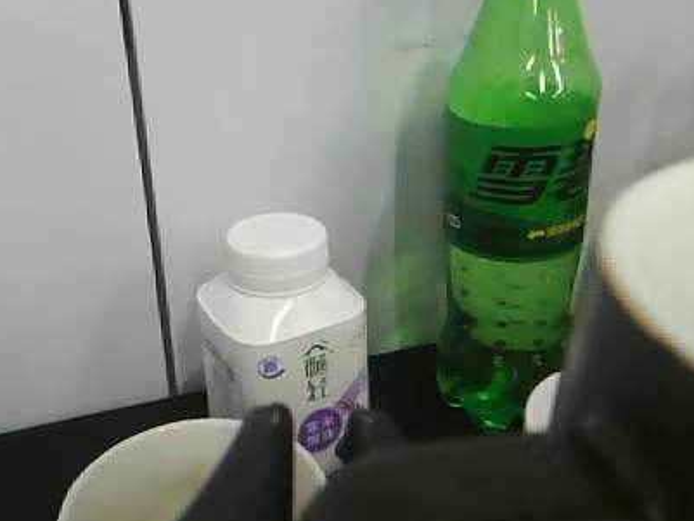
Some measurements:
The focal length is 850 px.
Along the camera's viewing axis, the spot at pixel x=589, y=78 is 344 millimetres out.
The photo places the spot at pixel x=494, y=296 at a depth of 379 millimetres.
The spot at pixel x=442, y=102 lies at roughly 420 millimetres from the camera.
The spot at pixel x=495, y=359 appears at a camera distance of 394 millimetres.
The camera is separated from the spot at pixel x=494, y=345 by 391 millimetres.
